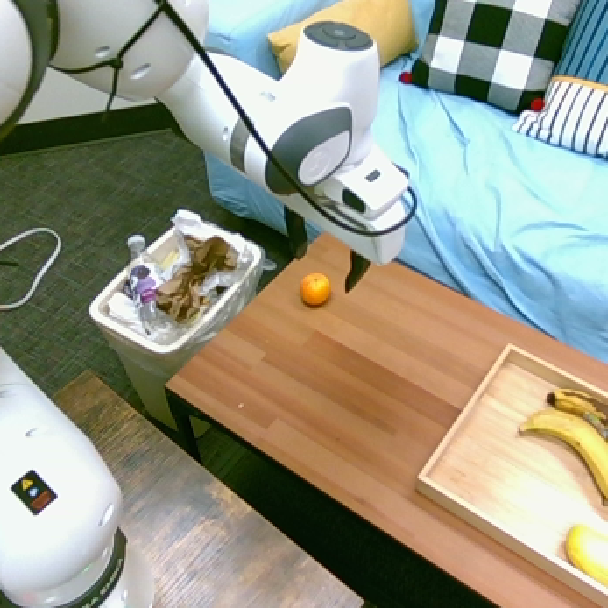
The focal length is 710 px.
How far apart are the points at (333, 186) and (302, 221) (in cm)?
14.8
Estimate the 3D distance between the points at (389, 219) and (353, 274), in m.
0.13
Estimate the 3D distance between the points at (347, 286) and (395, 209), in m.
0.16
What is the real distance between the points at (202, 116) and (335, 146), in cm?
13.4
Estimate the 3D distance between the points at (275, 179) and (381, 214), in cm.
16.3
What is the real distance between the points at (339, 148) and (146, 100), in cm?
24.9
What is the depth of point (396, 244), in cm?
82.2
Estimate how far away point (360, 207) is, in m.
0.77
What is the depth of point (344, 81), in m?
0.67
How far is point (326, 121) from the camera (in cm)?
66.5
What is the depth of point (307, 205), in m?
0.87
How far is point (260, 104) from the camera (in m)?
0.67
